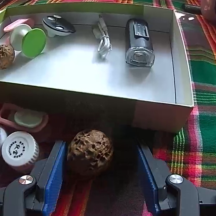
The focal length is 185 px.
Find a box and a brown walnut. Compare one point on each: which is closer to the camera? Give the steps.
Box: pixel (70, 100), depth ≈ 12.6 cm
Brown walnut: pixel (90, 153), depth ≈ 10.3 cm
Comparison: 10.3 < 12.6
Closer to the camera: brown walnut
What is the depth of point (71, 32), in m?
0.212
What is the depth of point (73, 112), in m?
0.136
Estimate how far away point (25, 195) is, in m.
0.068
